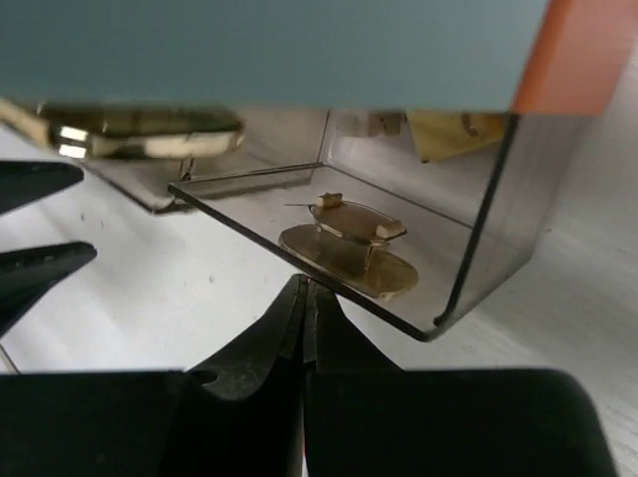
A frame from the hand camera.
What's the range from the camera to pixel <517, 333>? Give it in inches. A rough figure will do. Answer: Depth: 6in.
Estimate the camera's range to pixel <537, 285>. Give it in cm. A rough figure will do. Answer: 15cm.
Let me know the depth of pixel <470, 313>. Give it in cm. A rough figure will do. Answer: 16cm from the camera.
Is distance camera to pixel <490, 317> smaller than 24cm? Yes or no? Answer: yes
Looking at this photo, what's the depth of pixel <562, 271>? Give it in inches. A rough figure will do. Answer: About 6in from the camera.
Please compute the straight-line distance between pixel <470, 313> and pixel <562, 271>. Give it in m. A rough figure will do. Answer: 0.03m or so.
